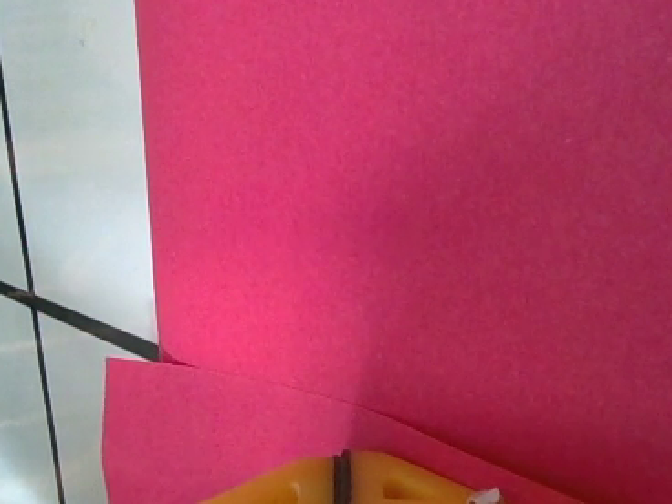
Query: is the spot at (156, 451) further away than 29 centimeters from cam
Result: No
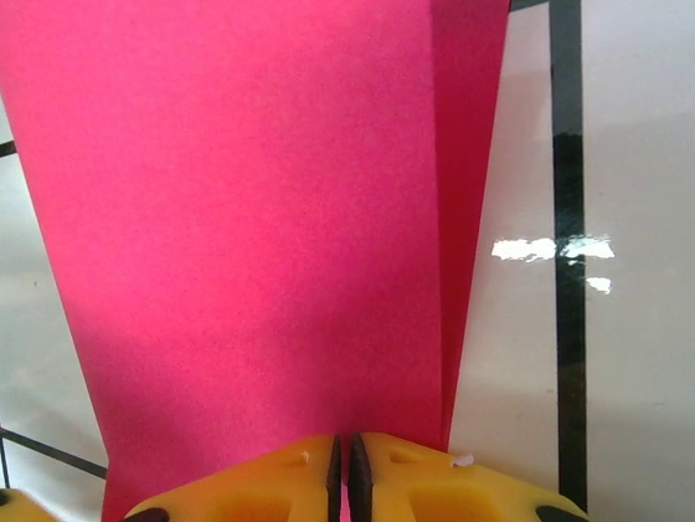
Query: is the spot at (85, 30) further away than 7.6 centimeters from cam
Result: Yes
